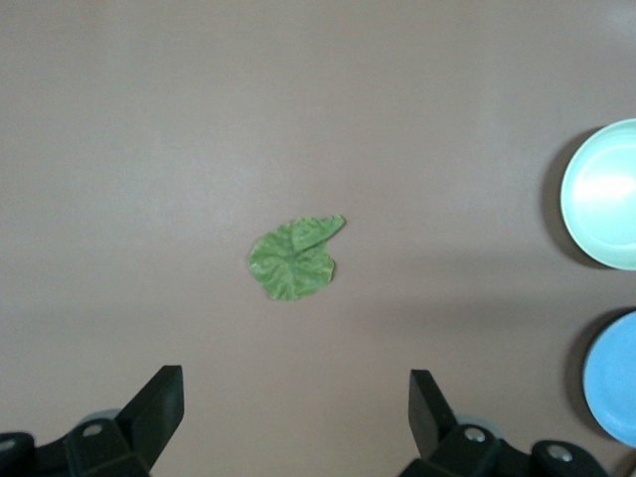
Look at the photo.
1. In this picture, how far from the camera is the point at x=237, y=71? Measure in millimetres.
524
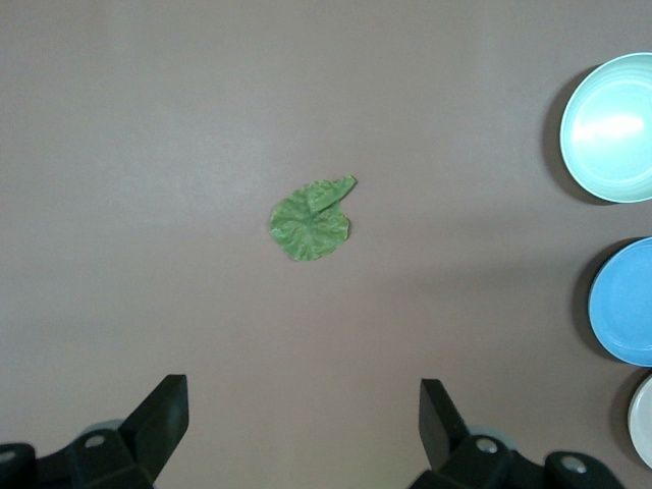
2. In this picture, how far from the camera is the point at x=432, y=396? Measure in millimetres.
133
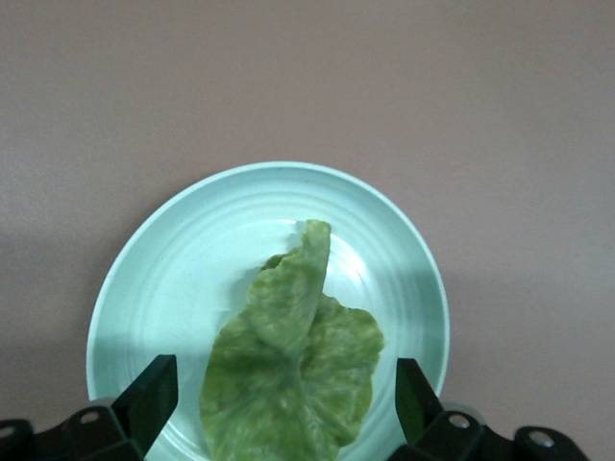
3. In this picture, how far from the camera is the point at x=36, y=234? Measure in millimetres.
190
